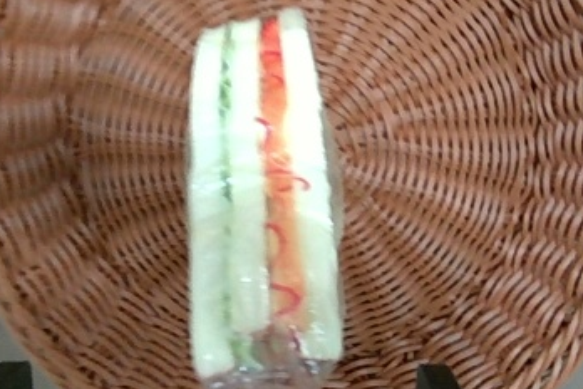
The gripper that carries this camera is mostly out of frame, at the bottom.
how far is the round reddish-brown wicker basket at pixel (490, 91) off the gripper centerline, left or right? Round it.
Right 11 centimeters
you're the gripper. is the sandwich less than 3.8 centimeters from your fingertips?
No
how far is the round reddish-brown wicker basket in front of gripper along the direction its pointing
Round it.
14 centimeters
